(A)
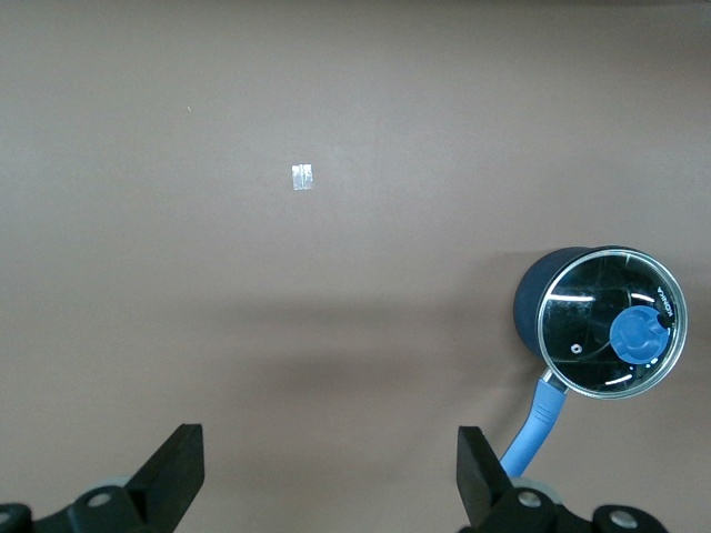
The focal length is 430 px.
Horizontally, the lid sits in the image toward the right.
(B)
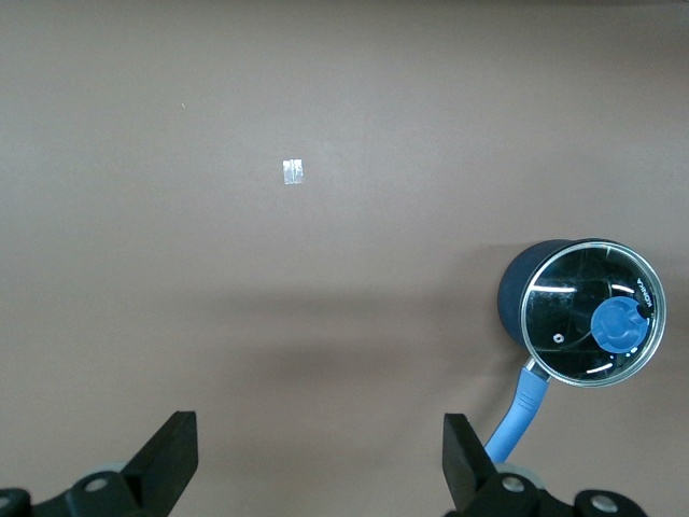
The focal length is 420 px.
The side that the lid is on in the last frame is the right.
